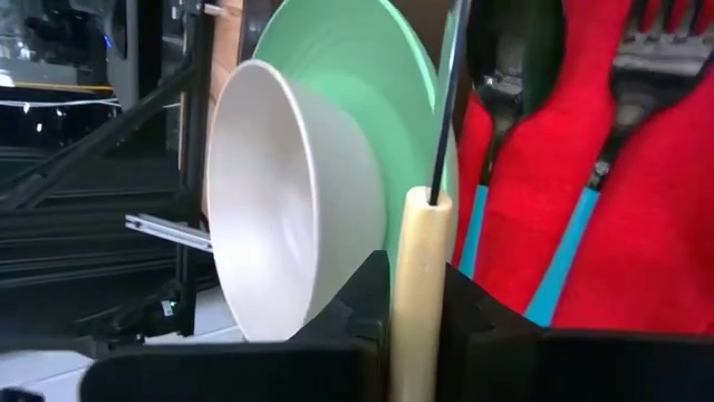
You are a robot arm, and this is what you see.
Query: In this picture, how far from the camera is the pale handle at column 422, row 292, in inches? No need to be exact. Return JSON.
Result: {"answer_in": 3}
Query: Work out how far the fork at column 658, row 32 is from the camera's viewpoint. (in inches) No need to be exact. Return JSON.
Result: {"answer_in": 4}
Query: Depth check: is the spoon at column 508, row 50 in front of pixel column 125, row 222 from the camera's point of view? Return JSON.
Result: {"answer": true}
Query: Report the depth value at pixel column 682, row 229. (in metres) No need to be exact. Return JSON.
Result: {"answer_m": 0.11}
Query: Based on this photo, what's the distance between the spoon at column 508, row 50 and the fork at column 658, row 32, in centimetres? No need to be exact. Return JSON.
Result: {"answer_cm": 4}
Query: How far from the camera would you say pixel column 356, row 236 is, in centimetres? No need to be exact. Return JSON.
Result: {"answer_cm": 18}
